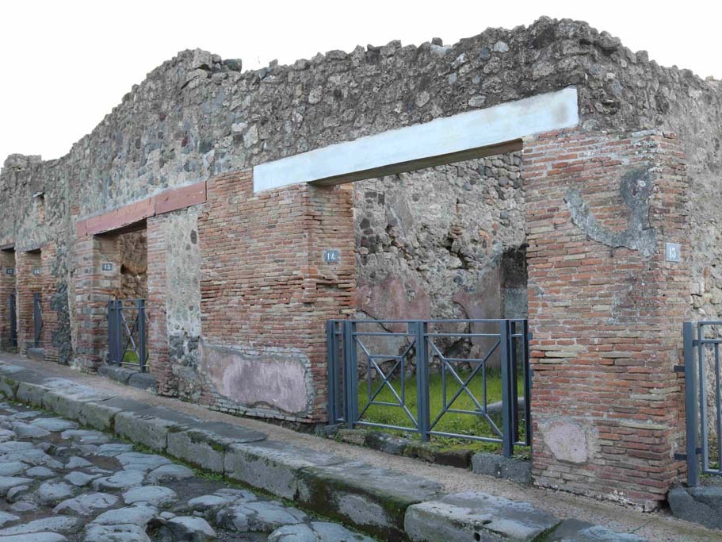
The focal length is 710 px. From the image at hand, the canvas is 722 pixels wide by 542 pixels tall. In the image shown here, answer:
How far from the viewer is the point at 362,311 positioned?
7849 millimetres

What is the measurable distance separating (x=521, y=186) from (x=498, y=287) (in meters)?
1.49

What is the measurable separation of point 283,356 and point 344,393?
0.72 metres

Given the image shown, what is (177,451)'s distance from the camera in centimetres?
629

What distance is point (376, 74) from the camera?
5.94m

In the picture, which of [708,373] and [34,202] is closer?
[708,373]

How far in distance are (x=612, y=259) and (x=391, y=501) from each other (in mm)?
1998

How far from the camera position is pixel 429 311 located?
339 inches

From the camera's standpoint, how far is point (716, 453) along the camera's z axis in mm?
4949

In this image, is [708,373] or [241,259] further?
[241,259]

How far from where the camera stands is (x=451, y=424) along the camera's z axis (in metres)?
6.09

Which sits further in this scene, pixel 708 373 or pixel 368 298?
pixel 368 298

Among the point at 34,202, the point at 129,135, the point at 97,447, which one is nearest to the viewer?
the point at 97,447

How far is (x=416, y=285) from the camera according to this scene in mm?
8505

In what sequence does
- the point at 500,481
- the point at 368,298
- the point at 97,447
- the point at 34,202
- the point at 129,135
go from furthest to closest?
1. the point at 34,202
2. the point at 129,135
3. the point at 368,298
4. the point at 97,447
5. the point at 500,481

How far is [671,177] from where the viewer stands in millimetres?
4365

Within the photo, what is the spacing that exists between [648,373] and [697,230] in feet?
4.63

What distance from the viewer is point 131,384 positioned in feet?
30.6

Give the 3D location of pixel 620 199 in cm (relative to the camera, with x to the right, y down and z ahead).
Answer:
(158, -44, 438)

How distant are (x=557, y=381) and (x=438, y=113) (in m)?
2.16

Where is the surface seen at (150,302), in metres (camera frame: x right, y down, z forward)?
(-2.59, 0.39, 8.74)

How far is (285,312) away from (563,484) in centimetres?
302

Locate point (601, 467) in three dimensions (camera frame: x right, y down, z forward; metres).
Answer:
(1.46, 1.19, 4.35)
